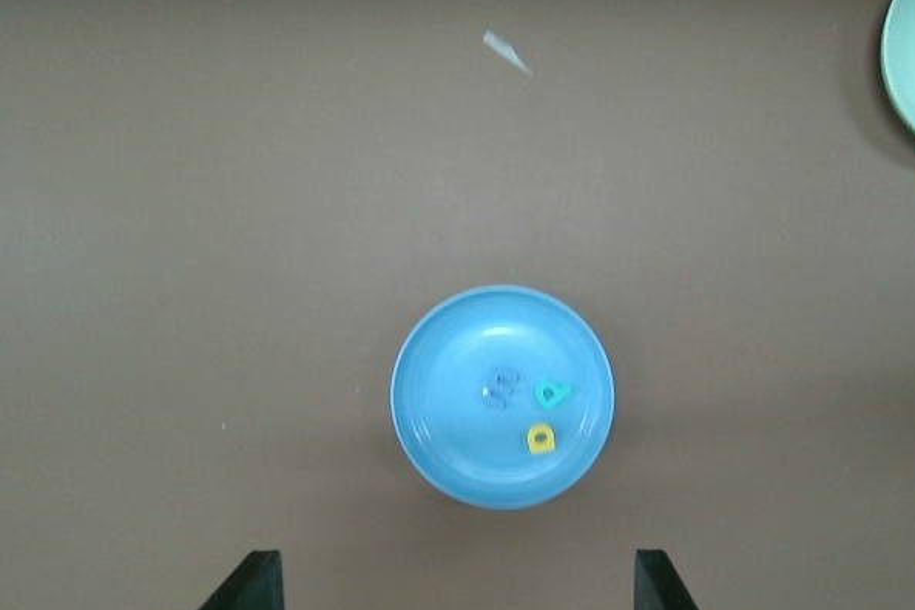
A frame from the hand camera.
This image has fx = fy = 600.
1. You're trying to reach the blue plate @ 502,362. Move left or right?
right
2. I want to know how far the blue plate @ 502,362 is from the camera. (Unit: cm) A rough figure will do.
approximately 54 centimetres
